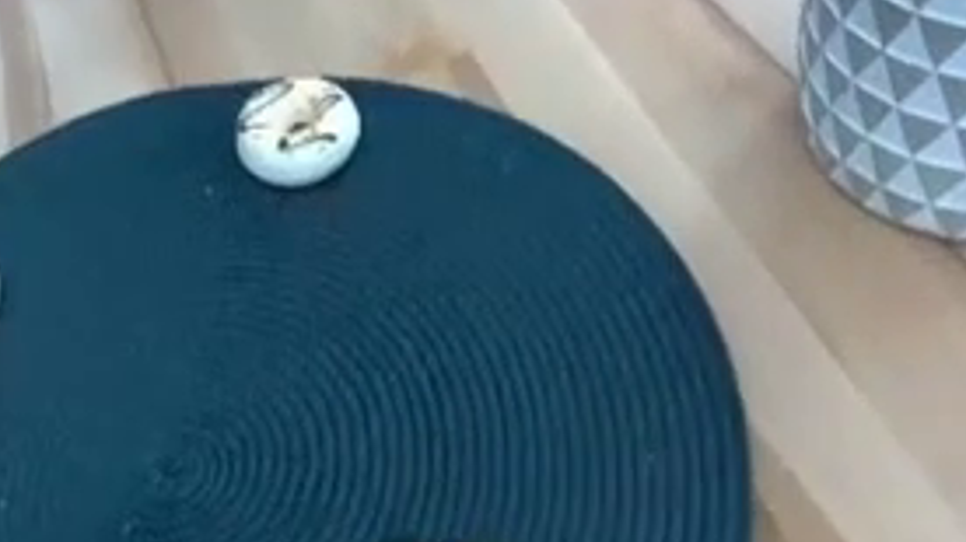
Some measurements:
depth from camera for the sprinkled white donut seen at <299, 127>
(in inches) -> 17.4
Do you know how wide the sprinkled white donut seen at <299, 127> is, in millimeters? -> 47
